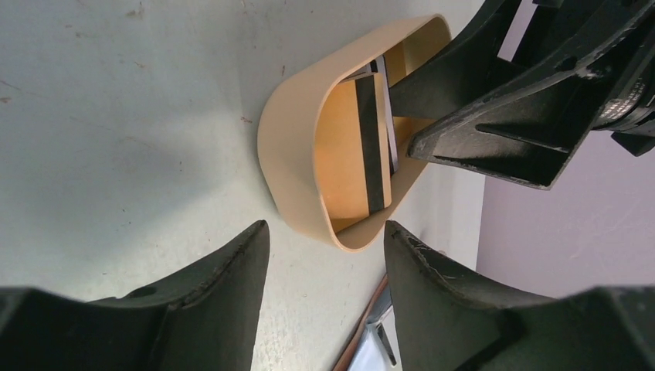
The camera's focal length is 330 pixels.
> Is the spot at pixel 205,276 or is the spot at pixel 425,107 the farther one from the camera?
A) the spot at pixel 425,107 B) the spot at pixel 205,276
A
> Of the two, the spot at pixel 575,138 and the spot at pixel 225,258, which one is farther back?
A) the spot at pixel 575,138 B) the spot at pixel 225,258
A
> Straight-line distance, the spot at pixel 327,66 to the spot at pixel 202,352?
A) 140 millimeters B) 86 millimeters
A
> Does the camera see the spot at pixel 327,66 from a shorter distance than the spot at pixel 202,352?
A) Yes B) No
B
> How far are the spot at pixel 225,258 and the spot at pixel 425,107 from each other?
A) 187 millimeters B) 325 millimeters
A
